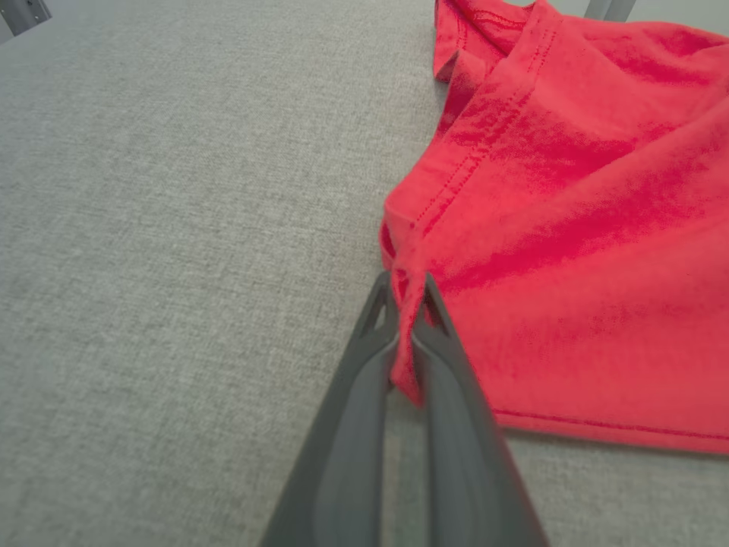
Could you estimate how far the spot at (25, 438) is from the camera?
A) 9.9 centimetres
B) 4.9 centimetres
A
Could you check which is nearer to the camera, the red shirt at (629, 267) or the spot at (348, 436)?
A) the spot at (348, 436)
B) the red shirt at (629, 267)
A
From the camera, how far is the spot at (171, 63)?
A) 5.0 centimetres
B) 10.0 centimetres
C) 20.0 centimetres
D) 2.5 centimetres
C
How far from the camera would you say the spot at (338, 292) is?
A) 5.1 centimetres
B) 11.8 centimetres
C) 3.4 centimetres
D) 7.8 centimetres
B
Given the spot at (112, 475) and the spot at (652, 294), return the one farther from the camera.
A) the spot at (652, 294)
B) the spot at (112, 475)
A
